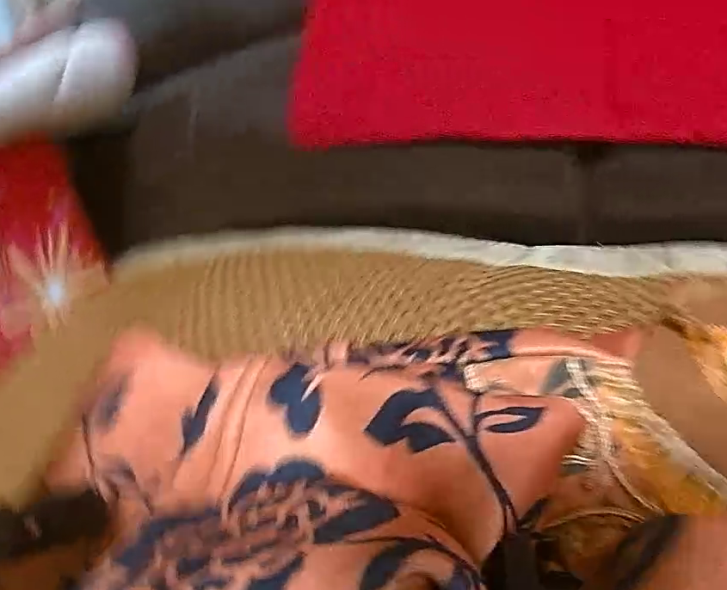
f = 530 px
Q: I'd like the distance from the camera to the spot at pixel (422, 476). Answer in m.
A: 0.134
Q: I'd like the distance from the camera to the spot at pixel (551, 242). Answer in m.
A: 0.377
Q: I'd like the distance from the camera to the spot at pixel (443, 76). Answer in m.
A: 0.377
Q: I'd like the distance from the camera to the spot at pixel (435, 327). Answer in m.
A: 0.300
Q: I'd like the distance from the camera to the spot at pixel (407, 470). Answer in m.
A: 0.136
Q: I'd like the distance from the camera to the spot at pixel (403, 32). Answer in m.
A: 0.386
